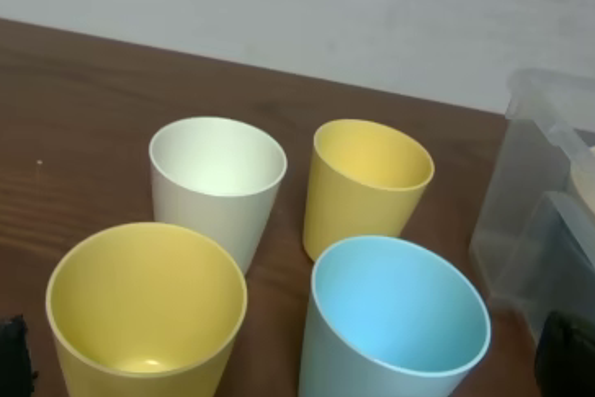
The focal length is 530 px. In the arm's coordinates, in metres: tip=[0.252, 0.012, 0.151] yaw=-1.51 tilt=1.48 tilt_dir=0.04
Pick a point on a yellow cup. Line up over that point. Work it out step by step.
Yellow cup: pixel (370, 165)
Going straight down, the gripper lands: below the picture
Gap right in the picture ≈ 0.088 m
Gap up in the picture ≈ 0.243 m
Picture right, in the arm's axes = (cos(yaw), sin(yaw)) = (cos(-1.51), sin(-1.51)) = (0.061, -0.998)
Picture up, in the arm's axes = (-sin(yaw), cos(yaw)) = (0.998, 0.061)
Move = gap right * picture right + gap up * picture up = 0.088 * (0.061, -0.998) + 0.243 * (0.998, 0.061) = (0.248, -0.073) m
Goal = tip + move = (0.252, 0.012) + (0.248, -0.073) = (0.500, -0.061) m
Distance to move = sqrt(0.248^2 + (-0.073)^2) = 0.259 m
Lined up already (within 0.02 m)? 0.259 >= 0.02, so no
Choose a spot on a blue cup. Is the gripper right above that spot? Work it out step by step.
Blue cup: pixel (398, 324)
Going straight down, the gripper lands: below the picture
Gap right in the picture ≈ 0.089 m
Gap up in the picture ≈ 0.121 m
Picture right, in the arm's axes = (cos(yaw), sin(yaw)) = (cos(-1.51), sin(-1.51)) = (0.061, -0.998)
Picture up, in the arm's axes = (-sin(yaw), cos(yaw)) = (0.998, 0.061)
Move = gap right * picture right + gap up * picture up = 0.089 * (0.061, -0.998) + 0.121 * (0.998, 0.061) = (0.126, -0.081) m
Goal = tip + move = (0.252, 0.012) + (0.126, -0.081) = (0.378, -0.069) m
Distance to move = sqrt(0.126^2 + (-0.081)^2) = 0.150 m
Lined up (within 0.02 m)? 0.150 >= 0.02, so no
